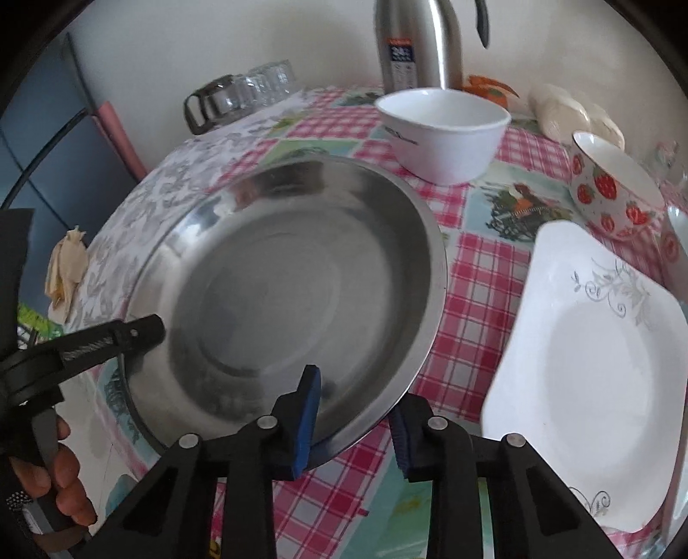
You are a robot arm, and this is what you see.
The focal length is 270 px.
Prompt: For this photo, is pixel [316, 316] or pixel [243, 432] closer to the camera?
Response: Pixel [243, 432]

Prompt: Checking: how far is pixel [299, 248] from my camera right now?
Response: 0.184 m

Prompt: quick q: pixel [335, 503] farther from cam than pixel [379, 254]? True or false?
Response: False

Prompt: What is the direct line distance between pixel [335, 503] and pixel [299, 248]?
Response: 0.161 m

Prompt: Camera distance of pixel [203, 421]?
Response: 0.132 m

Prompt: Work out how far pixel [228, 449] is from the camera's viewpoint.
Response: 0.068 m

Prompt: If you stretched a string from pixel [228, 449] straight to pixel [379, 254], how long would it be?
Response: 0.135 m

